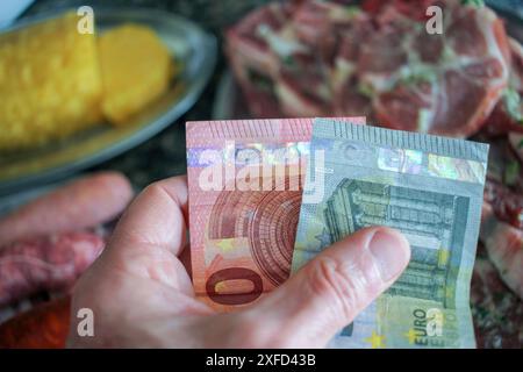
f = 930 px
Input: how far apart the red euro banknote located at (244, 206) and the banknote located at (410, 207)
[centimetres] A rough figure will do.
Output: 6
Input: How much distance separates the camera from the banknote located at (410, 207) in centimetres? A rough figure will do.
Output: 33
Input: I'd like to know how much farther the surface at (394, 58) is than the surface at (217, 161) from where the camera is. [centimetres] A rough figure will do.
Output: 10
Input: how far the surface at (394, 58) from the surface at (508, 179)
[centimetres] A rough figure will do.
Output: 8
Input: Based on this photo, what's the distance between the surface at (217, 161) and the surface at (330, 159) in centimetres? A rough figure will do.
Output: 4
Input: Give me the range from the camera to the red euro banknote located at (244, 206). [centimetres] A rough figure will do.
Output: 34
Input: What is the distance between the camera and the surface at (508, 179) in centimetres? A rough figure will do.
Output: 39
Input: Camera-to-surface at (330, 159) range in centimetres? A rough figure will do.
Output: 33
